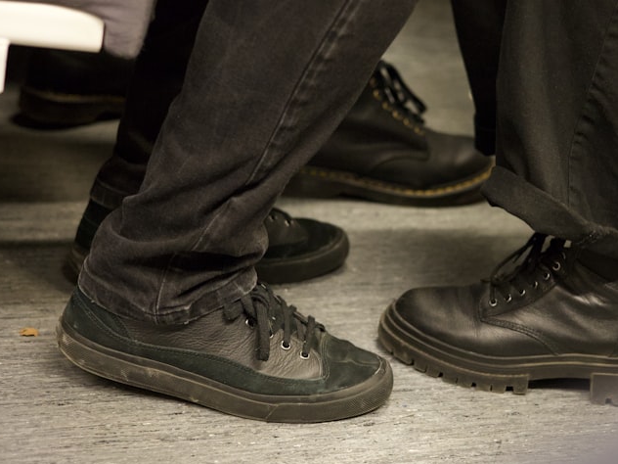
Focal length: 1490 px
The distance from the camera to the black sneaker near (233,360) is 1285 millimetres.
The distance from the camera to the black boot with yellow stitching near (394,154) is 1735 millimetres.
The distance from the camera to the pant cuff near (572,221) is 1299 millimetres.
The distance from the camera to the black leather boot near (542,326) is 1365 millimetres.
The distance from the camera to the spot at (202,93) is 1177 millimetres.
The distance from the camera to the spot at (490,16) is 1493 millimetres.
